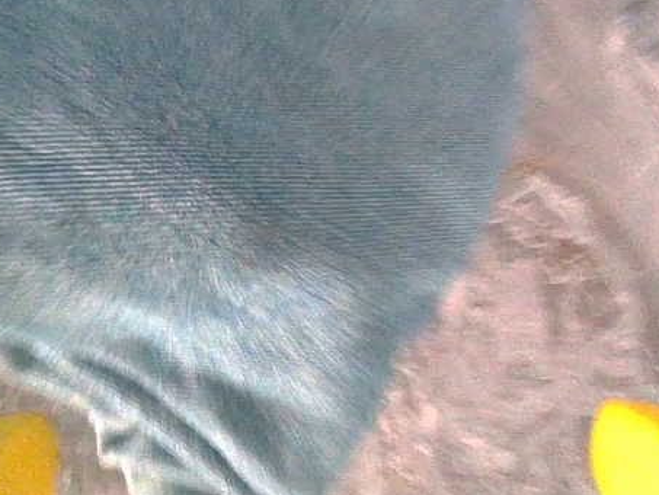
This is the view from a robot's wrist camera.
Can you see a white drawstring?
no

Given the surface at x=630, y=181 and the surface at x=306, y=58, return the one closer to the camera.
surface at x=306, y=58

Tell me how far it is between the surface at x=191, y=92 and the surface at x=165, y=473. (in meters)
0.092

